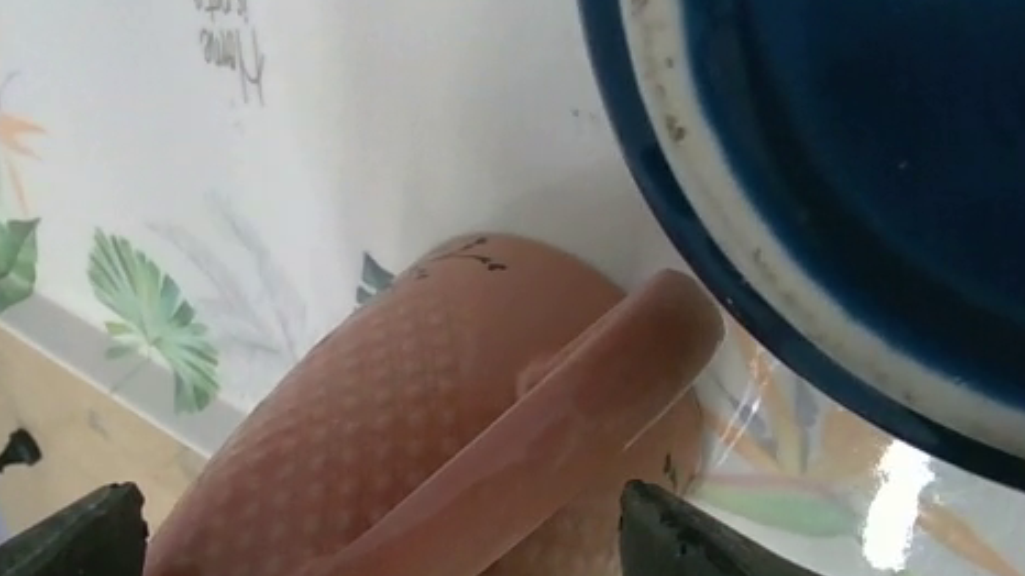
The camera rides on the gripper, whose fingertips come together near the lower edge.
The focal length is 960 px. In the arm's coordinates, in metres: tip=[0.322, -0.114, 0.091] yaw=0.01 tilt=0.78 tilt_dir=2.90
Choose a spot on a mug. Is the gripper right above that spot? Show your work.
Mug: at (383, 563)
Going straight down, the gripper lands at: (372, 558)
Offset right in the image ≈ 0.006 m
Offset up in the image ≈ 0.005 m
Image right, in the arm's axes = (cos(yaw), sin(yaw)) = (cos(0.01), sin(0.01)) = (1.000, 0.010)
Image up, in the arm's axes = (-sin(yaw), cos(yaw)) = (-0.010, 1.000)
Move = offset right · image right + offset up · image up = 0.006 · (1.000, 0.010) + 0.005 · (-0.010, 1.000) = (0.006, 0.005) m
Goal = tip + move = (0.322, -0.114) + (0.006, 0.005) = (0.328, -0.109) m
Length of the move = √(0.006² + 0.005²) = 0.008 m
Lined up (within 0.02 m)? 0.008 < 0.02, so yes
